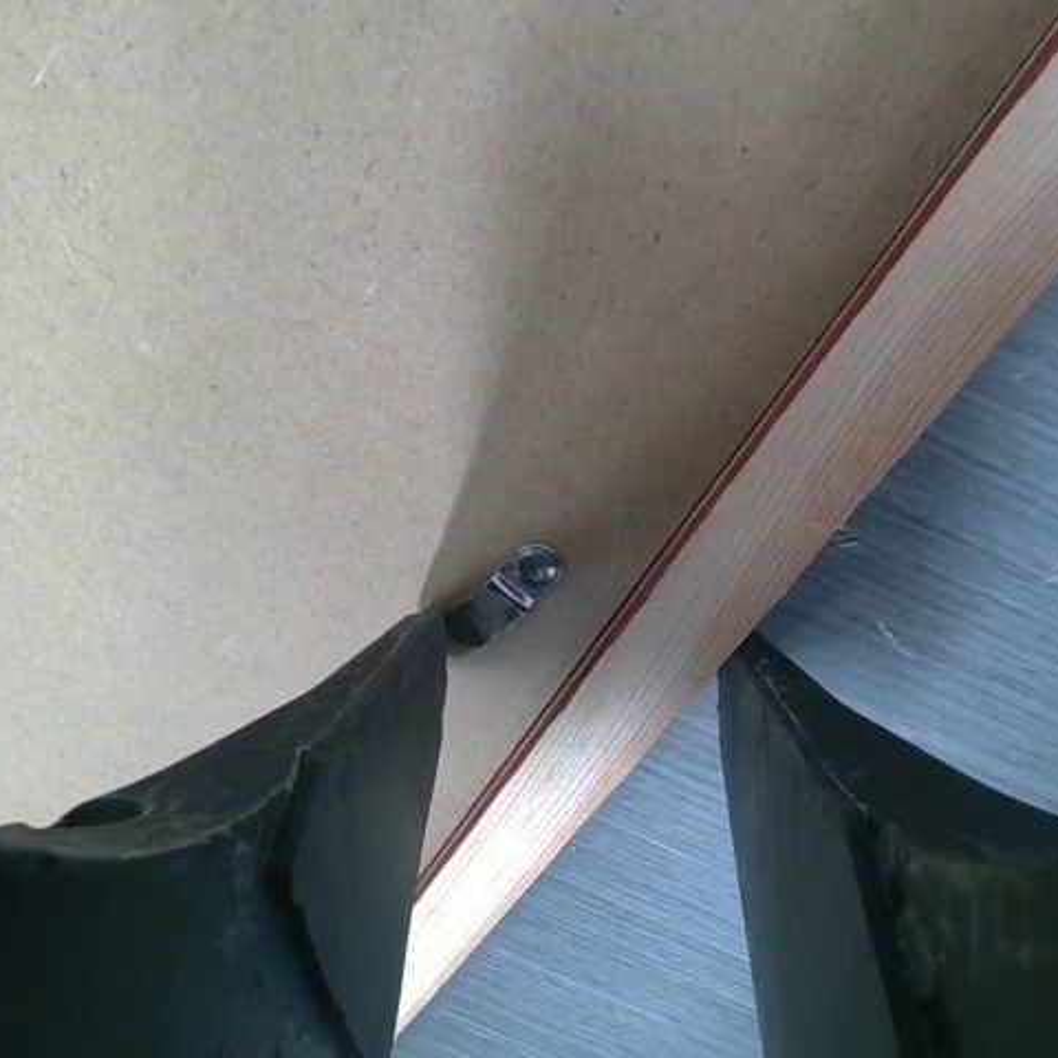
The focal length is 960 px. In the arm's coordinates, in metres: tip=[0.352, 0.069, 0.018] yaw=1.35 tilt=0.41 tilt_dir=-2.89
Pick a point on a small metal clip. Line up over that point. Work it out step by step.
Small metal clip: pixel (532, 571)
Where the gripper would land: (578, 640)
Offset right in the picture: about -0.005 m
Offset up in the picture: about 0.015 m
Picture right, in the arm's axes = (cos(yaw), sin(yaw)) = (cos(1.35), sin(1.35)) = (0.219, 0.976)
Picture up, in the arm's axes = (-sin(yaw), cos(yaw)) = (-0.976, 0.219)
Move = offset right * picture right + offset up * picture up = -0.005 * (0.219, 0.976) + 0.015 * (-0.976, 0.219) = (-0.016, -0.002) m
New position = tip + move = (0.352, 0.069) + (-0.016, -0.002) = (0.336, 0.067) m
Length of the move = sqrt((-0.016)^2 + (-0.002)^2) = 0.016 m
Lined up before the move (within 0.02 m)? 0.016 < 0.02, so yes
